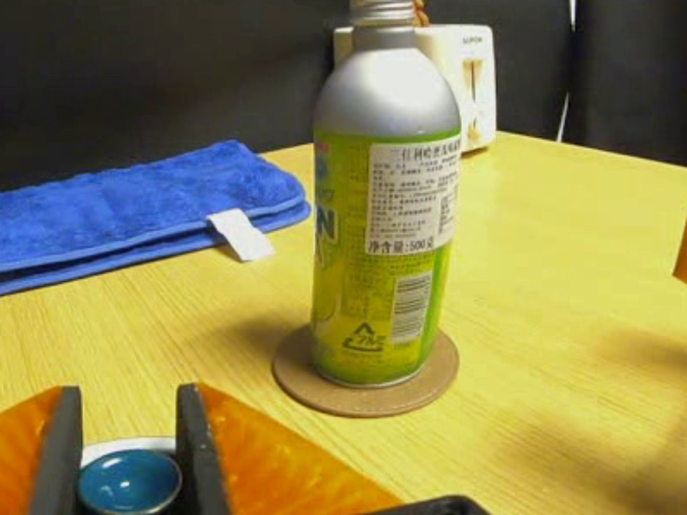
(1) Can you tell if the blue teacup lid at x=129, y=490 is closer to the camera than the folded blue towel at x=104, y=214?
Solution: Yes
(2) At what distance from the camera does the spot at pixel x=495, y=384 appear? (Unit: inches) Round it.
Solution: About 10 inches
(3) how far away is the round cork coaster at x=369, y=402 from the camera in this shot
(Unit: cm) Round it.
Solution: About 24 centimeters
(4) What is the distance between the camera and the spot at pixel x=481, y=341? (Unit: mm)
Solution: About 294 millimeters
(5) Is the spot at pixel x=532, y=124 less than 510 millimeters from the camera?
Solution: No
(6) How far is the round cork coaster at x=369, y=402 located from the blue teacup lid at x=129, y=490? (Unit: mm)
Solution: About 149 millimeters
